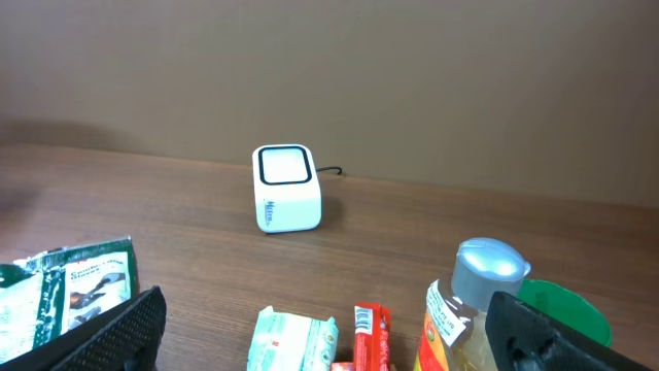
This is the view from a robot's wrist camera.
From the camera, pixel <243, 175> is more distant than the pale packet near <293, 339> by 368mm.
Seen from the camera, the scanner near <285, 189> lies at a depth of 453mm.
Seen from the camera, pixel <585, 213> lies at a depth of 527mm.
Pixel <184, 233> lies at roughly 459mm from the camera.
